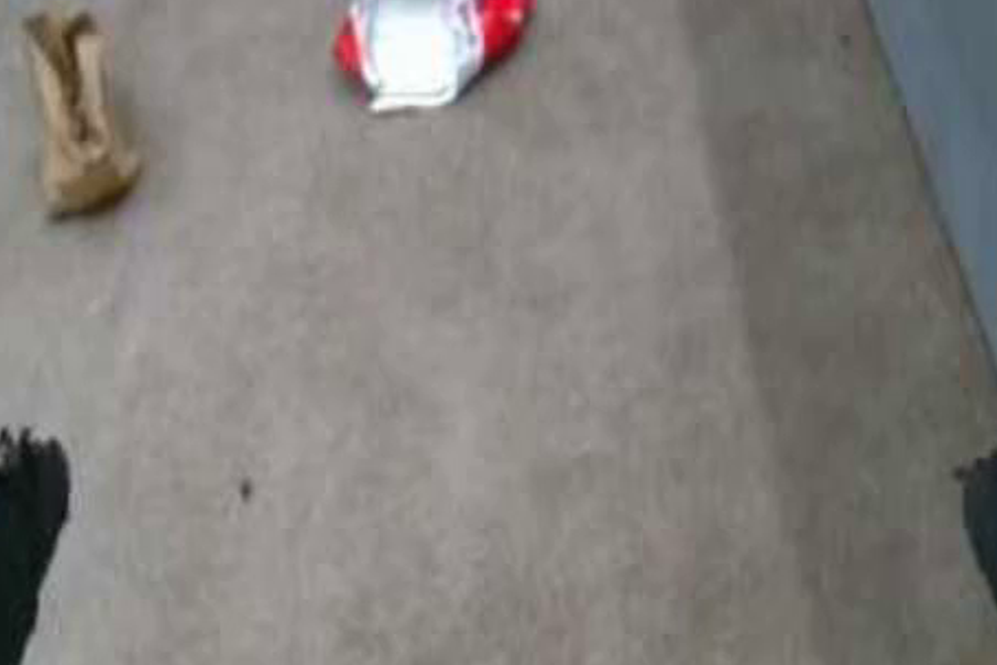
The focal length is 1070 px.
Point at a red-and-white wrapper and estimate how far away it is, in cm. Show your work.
Position in the image: (421, 31)
Edges: (335, 40), (518, 40)
Apparent span = 518 − 335 = 183 px
Physical span ≈ 14.8 cm
Depth = focal length × physical span / apparent span = 1070 × 14.8 / 183 = 86.5 cm
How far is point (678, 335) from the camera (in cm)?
62.6
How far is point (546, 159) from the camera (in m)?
0.75
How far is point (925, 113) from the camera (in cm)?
61.4
